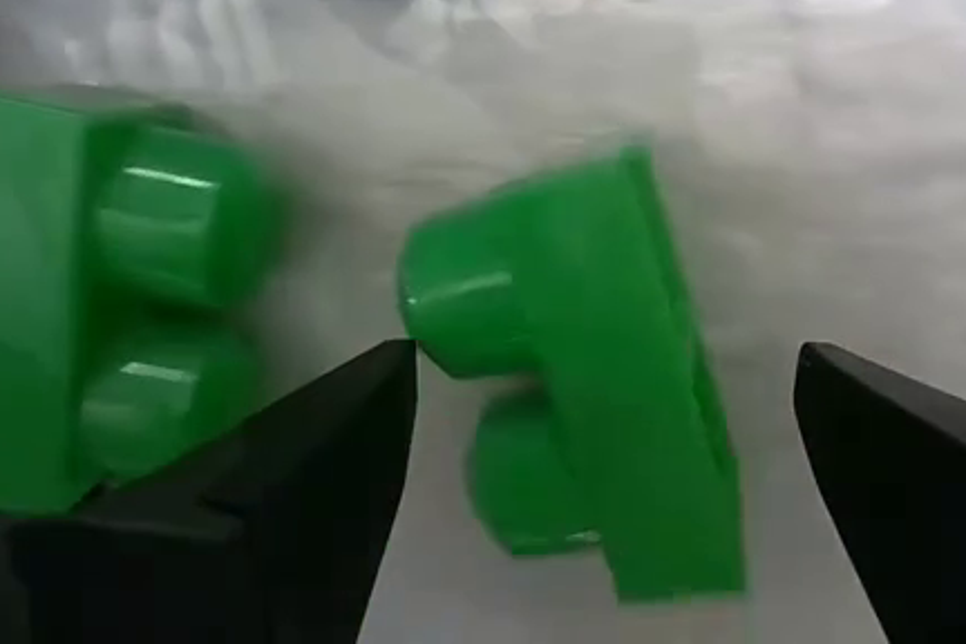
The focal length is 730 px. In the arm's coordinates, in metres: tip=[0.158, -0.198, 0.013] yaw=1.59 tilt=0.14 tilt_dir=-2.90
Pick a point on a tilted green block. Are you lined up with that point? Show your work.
Tilted green block: at (578, 387)
Spot straight below the gripper: (585, 375)
Gap right in the image: about -0.001 m
Gap up in the image: about 0.002 m
Image right, in the arm's axes = (cos(yaw), sin(yaw)) = (cos(1.59), sin(1.59)) = (-0.019, 1.000)
Image up, in the arm's axes = (-sin(yaw), cos(yaw)) = (-1.000, -0.019)
Move = gap right * image right + gap up * image up = -0.001 * (-0.019, 1.000) + 0.002 * (-1.000, -0.019) = (-0.002, -0.001) m
Goal = tip + move = (0.158, -0.198) + (-0.002, -0.001) = (0.156, -0.199) m
Length of the move = sqrt((-0.002)^2 + (-0.001)^2) = 0.002 m
Lined up (within 0.02 m)? 0.002 < 0.02, so yes
